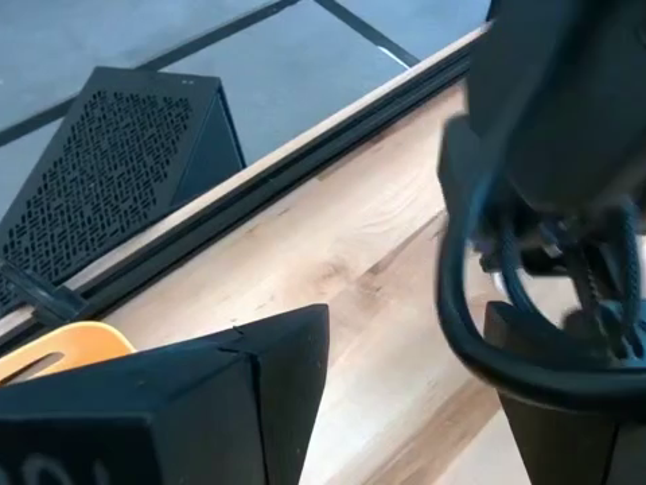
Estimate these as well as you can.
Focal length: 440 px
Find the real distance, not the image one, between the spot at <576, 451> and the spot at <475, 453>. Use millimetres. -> 226 millimetres
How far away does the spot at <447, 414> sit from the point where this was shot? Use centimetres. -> 27.1 centimetres
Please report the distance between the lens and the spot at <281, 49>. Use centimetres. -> 182.0 centimetres
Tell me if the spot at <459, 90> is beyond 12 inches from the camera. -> Yes
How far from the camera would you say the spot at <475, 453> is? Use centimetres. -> 25.8 centimetres
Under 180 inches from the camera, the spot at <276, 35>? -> Yes
